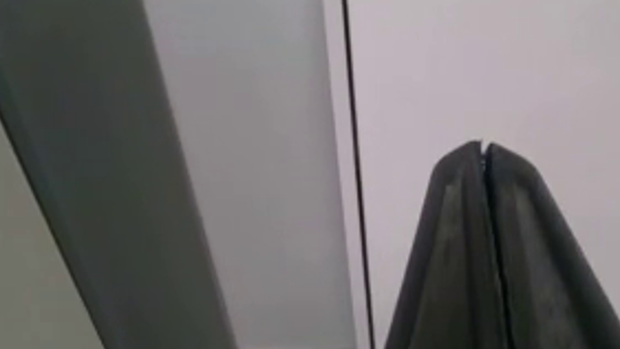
Query: Estimate the distance from the camera to the surface at <45, 195>. I need it in m. Reply in plain English.
Result: It's about 0.411 meters away.
Query: Quick one: depth of the surface at <5, 162>? I need it in m. Reply in plain English.
Result: Close to 0.399 meters.
Query: Estimate depth: the surface at <232, 73>. I need it in m. Reply in plain English.
Result: Close to 0.658 meters.
Query: What depth would a depth sensor at the camera report for the surface at <265, 1>? I need it in m. Reply in plain English.
Result: The depth is 0.617 meters.
Query: Please tell me the depth of the surface at <261, 45> as seen from the camera. I need it in m. Reply in plain English.
Result: Depth: 0.640 meters.
Query: How do the surface at <175, 7> and the surface at <512, 115> compare, which is closer to the camera? Reply in plain English.
Result: The nearer one is the surface at <512, 115>.
Query: How far is the surface at <5, 162> located from the surface at <265, 1>? I need it in m. Reply in plain English.
Result: It comes to 0.283 meters.
